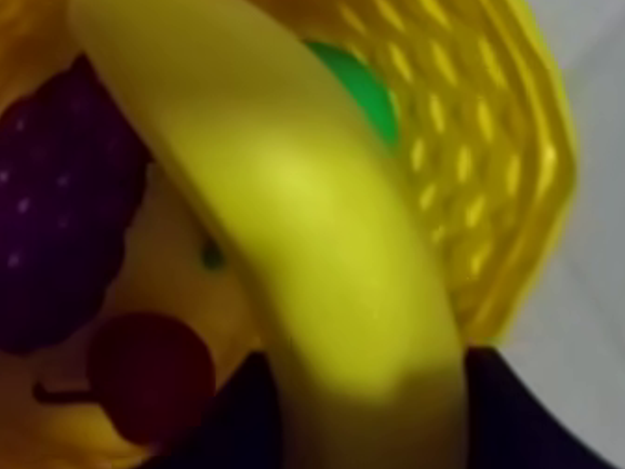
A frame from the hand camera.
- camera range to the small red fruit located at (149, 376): 234 mm
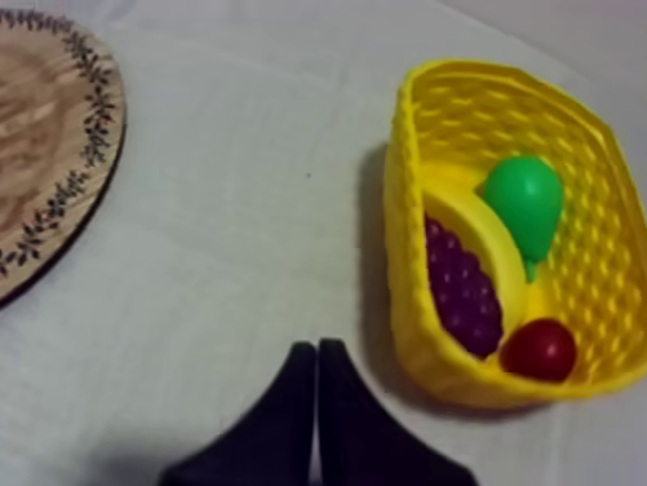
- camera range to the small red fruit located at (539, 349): 273 mm
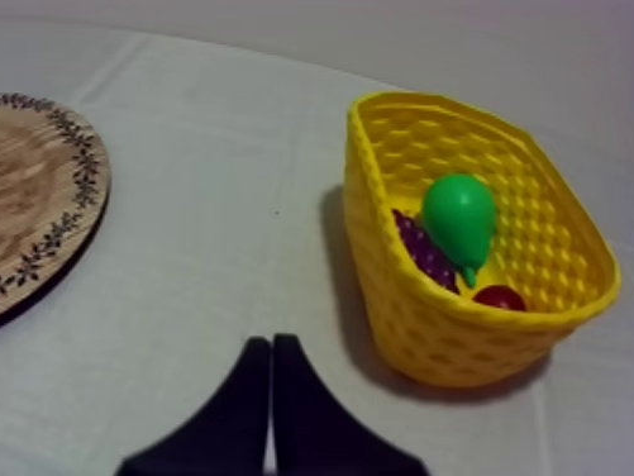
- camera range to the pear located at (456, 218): 375 mm
